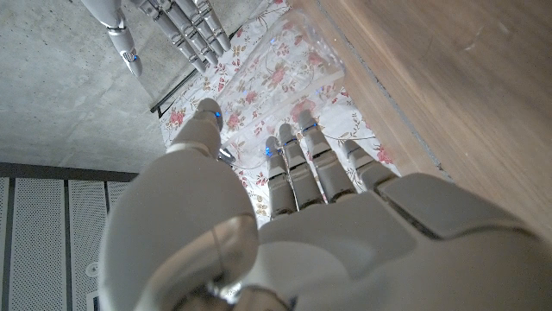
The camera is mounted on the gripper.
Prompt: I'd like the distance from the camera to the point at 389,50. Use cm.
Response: 21.1 cm

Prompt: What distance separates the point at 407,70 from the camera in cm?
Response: 19.8 cm

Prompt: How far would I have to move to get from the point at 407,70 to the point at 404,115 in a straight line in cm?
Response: 9.0 cm

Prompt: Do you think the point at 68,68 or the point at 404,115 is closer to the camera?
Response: the point at 404,115

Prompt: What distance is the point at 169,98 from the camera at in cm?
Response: 102.8 cm

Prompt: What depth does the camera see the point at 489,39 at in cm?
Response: 10.5 cm

